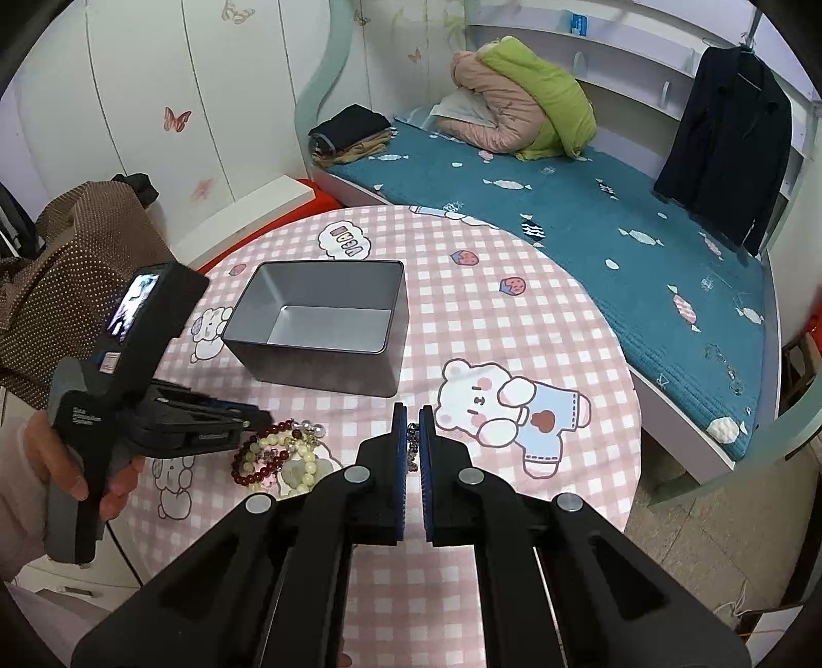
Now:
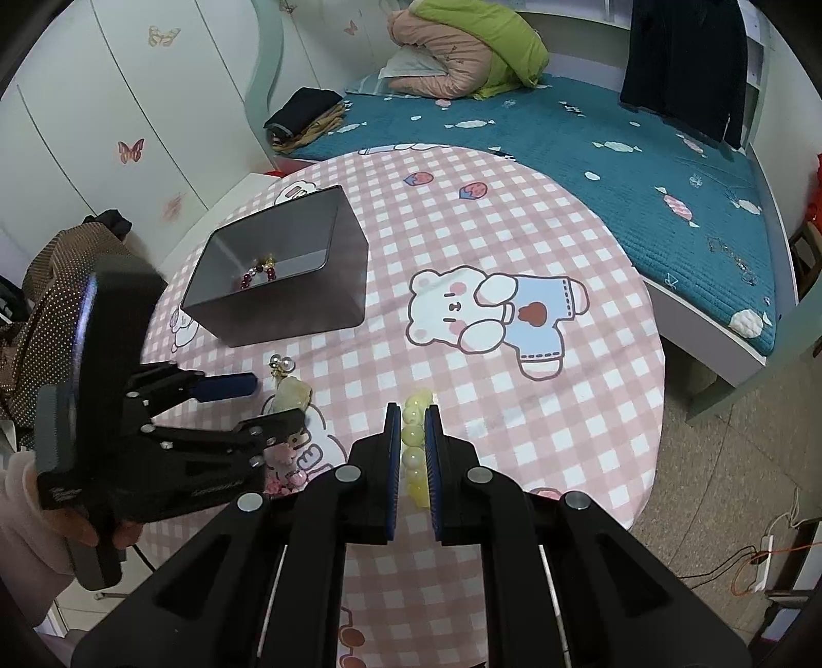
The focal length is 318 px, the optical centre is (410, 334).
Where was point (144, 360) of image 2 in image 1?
[163, 360]
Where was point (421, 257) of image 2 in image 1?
[456, 344]
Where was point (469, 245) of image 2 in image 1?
[500, 343]
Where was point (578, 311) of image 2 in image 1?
[580, 424]
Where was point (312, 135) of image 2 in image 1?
[353, 155]
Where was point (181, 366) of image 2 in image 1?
[201, 384]
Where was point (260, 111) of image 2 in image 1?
[309, 117]
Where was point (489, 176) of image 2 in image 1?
[529, 273]
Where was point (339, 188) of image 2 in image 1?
[400, 264]
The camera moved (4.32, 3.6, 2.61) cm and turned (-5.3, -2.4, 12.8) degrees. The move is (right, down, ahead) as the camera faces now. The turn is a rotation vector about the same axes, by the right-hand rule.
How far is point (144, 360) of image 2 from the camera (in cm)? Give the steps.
In image 1: (163, 360)
Lens distortion: too large to triangulate
Depth ≈ 29.5 cm
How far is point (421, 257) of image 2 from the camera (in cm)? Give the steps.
In image 1: (456, 344)
Lens distortion: small
Corrected for the turn = (456, 344) rotated by (5.3, 2.4, -12.8) degrees = (468, 303)
Shift in x = 468 − 421 = 47 px
Pixels from centre = 468 − 410 = 58 px
Depth = (focal length × move right − pixels from centre × move ahead) / shift = (318 × 4.32 − 58 × 2.61) / 47 = (1373.76 − 151.38) / 47 = 1222.38 / 47 = 26.0 cm
